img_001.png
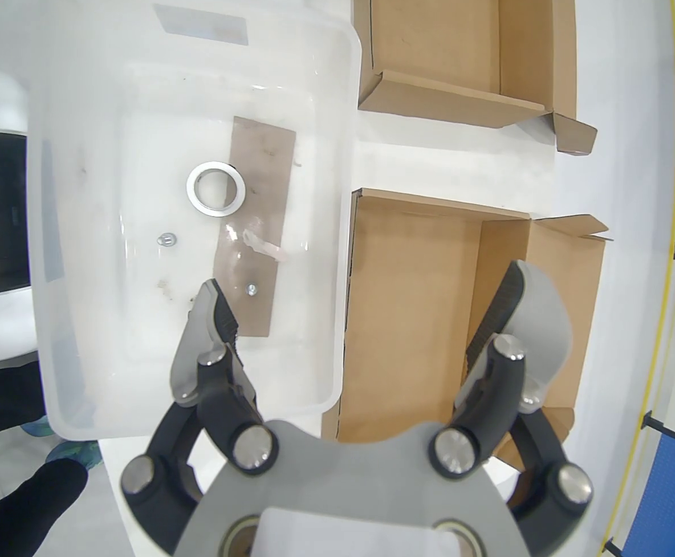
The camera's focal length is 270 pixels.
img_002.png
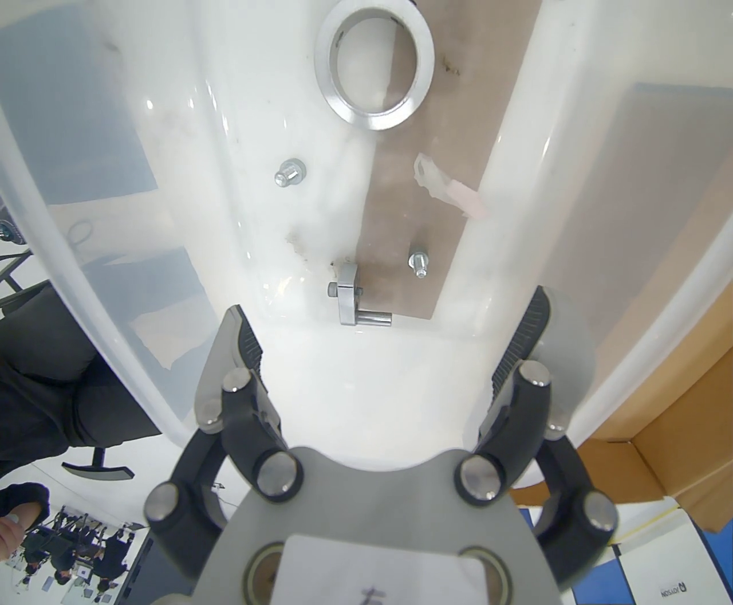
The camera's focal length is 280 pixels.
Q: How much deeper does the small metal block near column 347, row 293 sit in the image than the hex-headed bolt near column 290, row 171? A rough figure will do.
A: about 27 mm
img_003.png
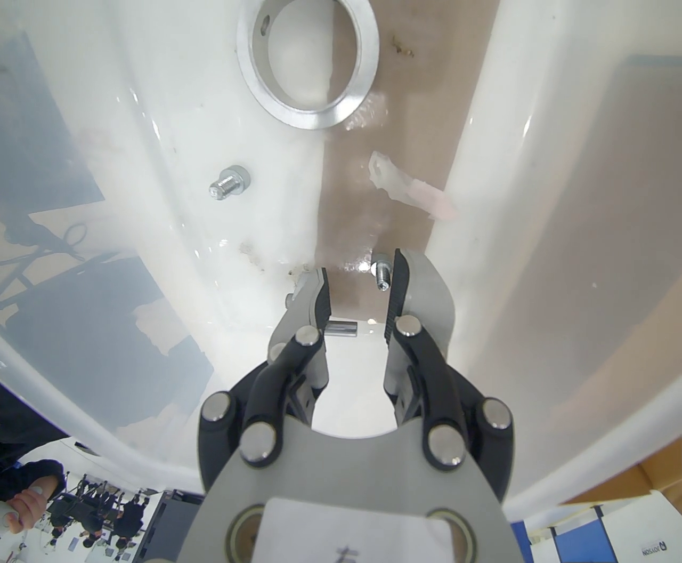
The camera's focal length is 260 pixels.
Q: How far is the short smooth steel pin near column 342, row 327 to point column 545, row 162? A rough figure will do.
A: about 136 mm
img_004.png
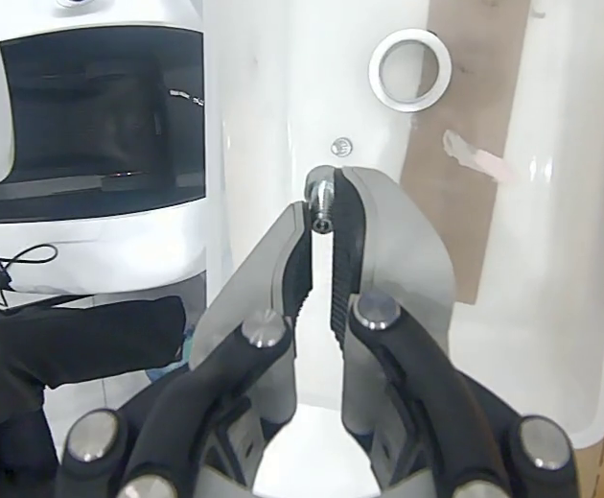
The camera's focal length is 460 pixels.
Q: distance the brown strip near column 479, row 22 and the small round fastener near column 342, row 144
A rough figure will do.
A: about 110 mm
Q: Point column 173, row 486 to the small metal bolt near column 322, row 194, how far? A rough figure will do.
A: about 80 mm
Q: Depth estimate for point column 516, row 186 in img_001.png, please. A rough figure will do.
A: about 370 mm
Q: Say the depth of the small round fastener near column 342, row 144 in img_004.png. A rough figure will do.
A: about 299 mm
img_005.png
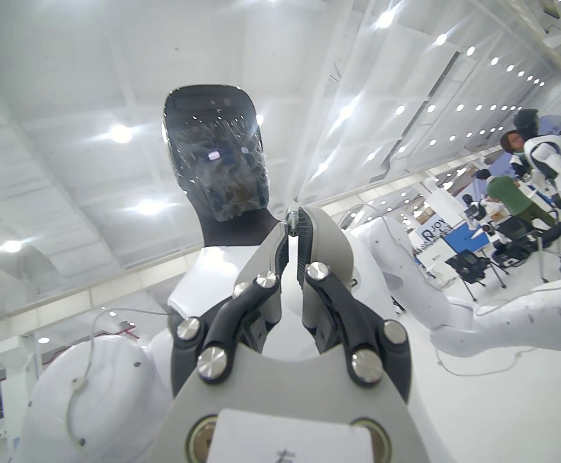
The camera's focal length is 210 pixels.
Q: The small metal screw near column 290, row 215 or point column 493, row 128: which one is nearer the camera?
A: the small metal screw near column 290, row 215
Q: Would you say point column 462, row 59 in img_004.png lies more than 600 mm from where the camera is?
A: no
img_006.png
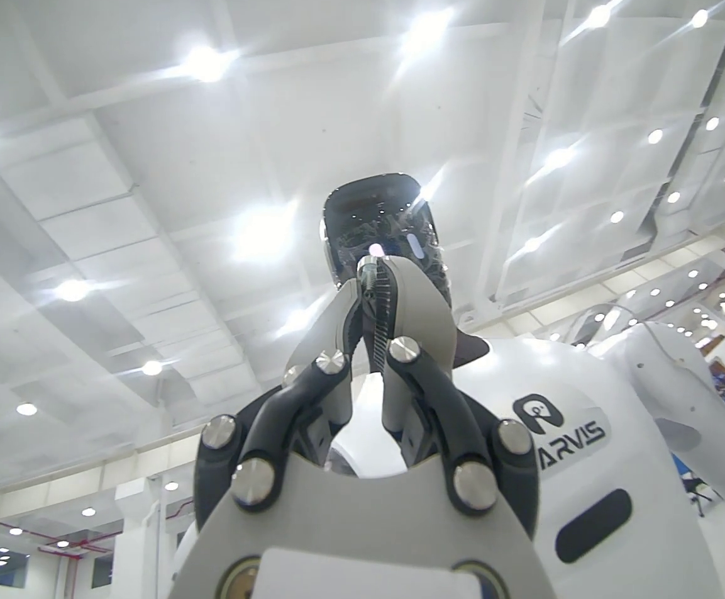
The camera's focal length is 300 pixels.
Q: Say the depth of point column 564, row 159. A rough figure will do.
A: about 3269 mm
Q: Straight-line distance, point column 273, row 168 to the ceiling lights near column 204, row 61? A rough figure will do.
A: about 1056 mm
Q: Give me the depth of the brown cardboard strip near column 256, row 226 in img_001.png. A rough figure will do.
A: about 274 mm
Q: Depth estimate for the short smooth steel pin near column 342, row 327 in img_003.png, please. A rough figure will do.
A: about 165 mm
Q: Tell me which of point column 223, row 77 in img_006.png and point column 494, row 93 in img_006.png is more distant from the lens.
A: point column 494, row 93 in img_006.png
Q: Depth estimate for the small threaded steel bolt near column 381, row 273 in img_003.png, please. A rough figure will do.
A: about 140 mm
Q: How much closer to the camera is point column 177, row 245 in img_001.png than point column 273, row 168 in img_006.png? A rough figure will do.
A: 2532 mm
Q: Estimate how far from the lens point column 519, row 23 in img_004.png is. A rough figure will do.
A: about 256 mm
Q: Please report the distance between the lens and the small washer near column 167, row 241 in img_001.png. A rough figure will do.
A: about 251 mm
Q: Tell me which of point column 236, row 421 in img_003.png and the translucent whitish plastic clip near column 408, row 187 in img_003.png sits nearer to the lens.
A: point column 236, row 421 in img_003.png
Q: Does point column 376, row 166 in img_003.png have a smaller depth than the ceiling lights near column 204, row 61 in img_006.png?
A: yes
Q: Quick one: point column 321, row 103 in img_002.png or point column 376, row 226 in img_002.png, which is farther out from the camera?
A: point column 376, row 226 in img_002.png
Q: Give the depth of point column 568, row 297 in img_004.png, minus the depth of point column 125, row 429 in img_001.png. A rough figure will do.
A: 100 mm
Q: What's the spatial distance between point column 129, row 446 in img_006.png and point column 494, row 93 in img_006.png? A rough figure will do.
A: about 6029 mm
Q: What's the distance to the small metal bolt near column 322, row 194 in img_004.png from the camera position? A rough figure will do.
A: about 124 mm
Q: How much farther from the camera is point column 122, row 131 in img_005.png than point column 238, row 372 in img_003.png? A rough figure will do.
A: 2180 mm
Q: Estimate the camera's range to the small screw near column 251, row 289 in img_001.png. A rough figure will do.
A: about 284 mm
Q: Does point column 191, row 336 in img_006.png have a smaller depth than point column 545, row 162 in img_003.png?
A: no
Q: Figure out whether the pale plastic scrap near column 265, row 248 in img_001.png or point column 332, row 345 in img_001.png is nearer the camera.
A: point column 332, row 345 in img_001.png
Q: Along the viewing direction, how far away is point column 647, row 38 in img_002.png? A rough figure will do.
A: about 109 mm
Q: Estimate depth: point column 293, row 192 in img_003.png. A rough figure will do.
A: about 129 mm
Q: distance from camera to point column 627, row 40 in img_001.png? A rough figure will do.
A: about 1412 mm
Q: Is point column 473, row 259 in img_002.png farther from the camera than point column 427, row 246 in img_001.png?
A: no
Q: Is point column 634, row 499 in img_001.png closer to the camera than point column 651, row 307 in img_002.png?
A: no
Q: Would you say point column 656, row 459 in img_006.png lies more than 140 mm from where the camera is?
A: yes
